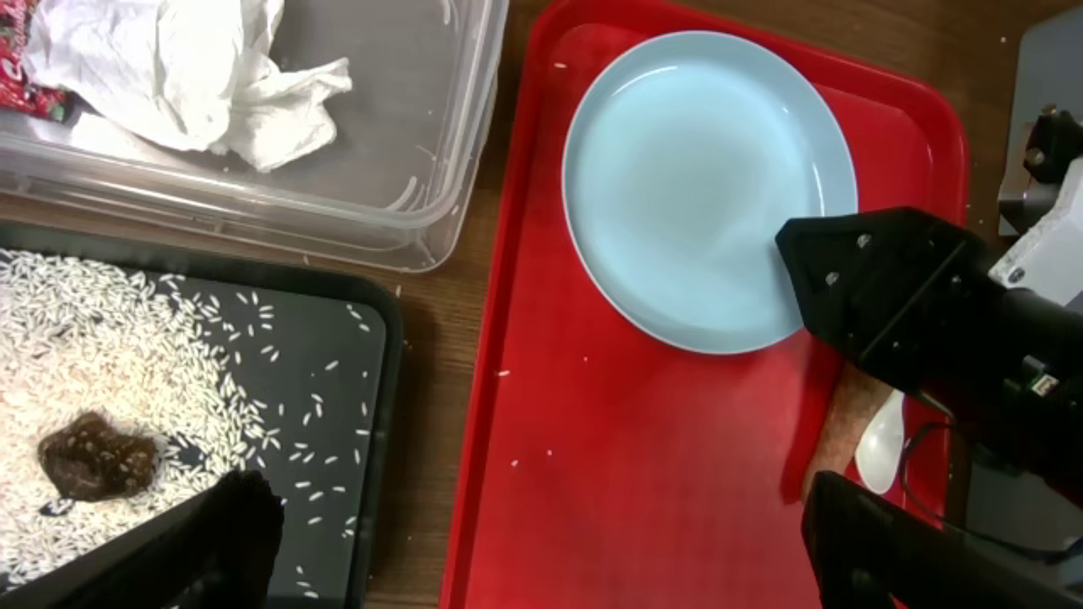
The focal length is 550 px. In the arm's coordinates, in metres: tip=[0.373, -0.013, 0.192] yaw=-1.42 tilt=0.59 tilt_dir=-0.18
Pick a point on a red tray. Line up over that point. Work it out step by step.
Red tray: at (640, 440)
Spot straight below the gripper: (460, 404)
Gap right in the image ≈ 0.101 m
Gap up in the image ≈ -0.022 m
Image right, in the arm's axes = (cos(yaw), sin(yaw)) = (cos(-1.42), sin(-1.42)) = (0.150, -0.989)
Image up, in the arm's axes = (-sin(yaw), cos(yaw)) = (0.989, 0.150)
Move = gap right * image right + gap up * image up = 0.101 * (0.150, -0.989) + (-0.022) * (0.989, 0.150) = (-0.007, -0.103) m
New position = tip + move = (0.373, -0.013) + (-0.007, -0.103) = (0.366, -0.116) m
Length of the move = sqrt((-0.007)^2 + (-0.103)^2) = 0.103 m
Lined up before moving (within 0.02 m)? 0.103 >= 0.02, so no
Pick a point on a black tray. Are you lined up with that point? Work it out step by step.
Black tray: at (307, 293)
Spot straight below the gripper: (460, 404)
Gap right in the image ≈ -0.078 m
Gap up in the image ≈ 0.056 m
Image right, in the arm's axes = (cos(yaw), sin(yaw)) = (cos(-1.42), sin(-1.42)) = (0.150, -0.989)
Image up, in the arm's axes = (-sin(yaw), cos(yaw)) = (0.989, 0.150)
Move = gap right * image right + gap up * image up = -0.078 * (0.150, -0.989) + 0.056 * (0.989, 0.150) = (0.044, 0.086) m
New position = tip + move = (0.373, -0.013) + (0.044, 0.086) = (0.417, 0.073) m
Length of the move = sqrt(0.044^2 + 0.086^2) = 0.097 m
Lined up (within 0.02 m)? 0.097 >= 0.02, so no
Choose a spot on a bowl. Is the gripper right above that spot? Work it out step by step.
Bowl: at (708, 153)
Spot straight below the gripper: (460, 404)
Gap right in the image ≈ 0.140 m
Gap up in the image ≈ 0.145 m
Image right, in the arm's axes = (cos(yaw), sin(yaw)) = (cos(-1.42), sin(-1.42)) = (0.150, -0.989)
Image up, in the arm's axes = (-sin(yaw), cos(yaw)) = (0.989, 0.150)
Move = gap right * image right + gap up * image up = 0.140 * (0.150, -0.989) + 0.145 * (0.989, 0.150) = (0.164, -0.117) m
New position = tip + move = (0.373, -0.013) + (0.164, -0.117) = (0.537, -0.130) m
Length of the move = sqrt(0.164^2 + (-0.117)^2) = 0.201 m
Lined up (within 0.02 m)? 0.201 >= 0.02, so no
